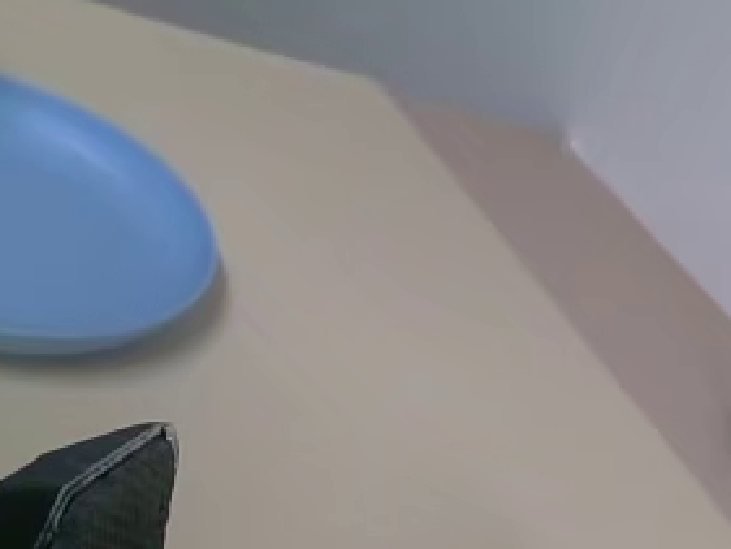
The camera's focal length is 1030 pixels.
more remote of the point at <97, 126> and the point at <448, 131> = The point at <448, 131>
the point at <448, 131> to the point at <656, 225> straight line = 18 centimeters
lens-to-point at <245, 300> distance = 49 centimeters
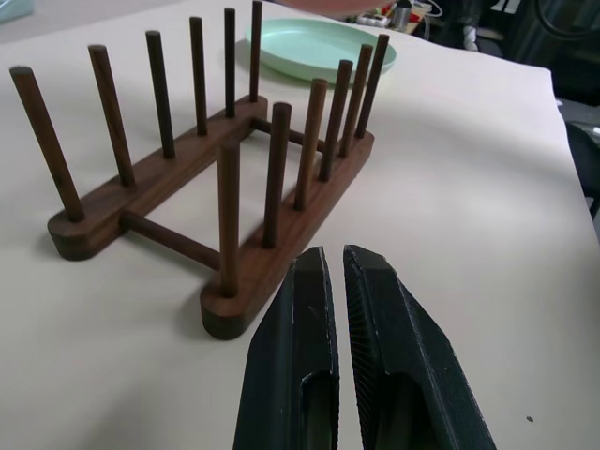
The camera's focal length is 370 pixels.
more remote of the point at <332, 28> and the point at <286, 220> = The point at <332, 28>
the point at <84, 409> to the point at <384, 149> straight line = 28 centimeters
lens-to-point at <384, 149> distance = 32 centimeters
